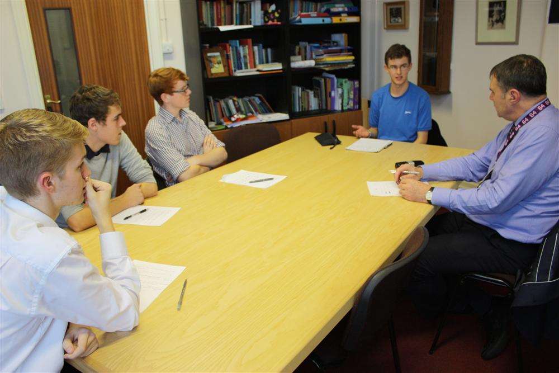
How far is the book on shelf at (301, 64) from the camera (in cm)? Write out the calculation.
Edges: (290, 65), (315, 63)
Actual span: about 24.7 cm
Span in pixels = sqrt((315 - 290)^2 + (65 - 63)^2) = 25 px
Focal length: about 460 px
Distance from the camera = focal length * actual span / span in pixels = 460 * 24.7 / 25 = 454.5 cm
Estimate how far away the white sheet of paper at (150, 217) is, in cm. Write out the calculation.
Edges: (112, 220), (179, 208)
Actual span: about 30.3 cm
Span in pixels = sqrt((179 - 112)^2 + (220 - 208)^2) = 68 px
Distance from the camera = focal length * actual span / span in pixels = 460 * 30.3 / 68 = 205.0 cm
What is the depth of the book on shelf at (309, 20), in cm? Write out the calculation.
Edges: (291, 20), (331, 20)
Actual span: about 37.7 cm
Span in pixels = 331 - 291 = 40 px
Distance from the camera = focal length * actual span / span in pixels = 460 * 37.7 / 40 = 433.6 cm
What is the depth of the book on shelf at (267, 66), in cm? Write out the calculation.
Edges: (256, 68), (282, 65)
Actual span: about 24.9 cm
Span in pixels = sqrt((282 - 256)^2 + (68 - 65)^2) = 26 px
Distance from the camera = focal length * actual span / span in pixels = 460 * 24.9 / 26 = 440.5 cm
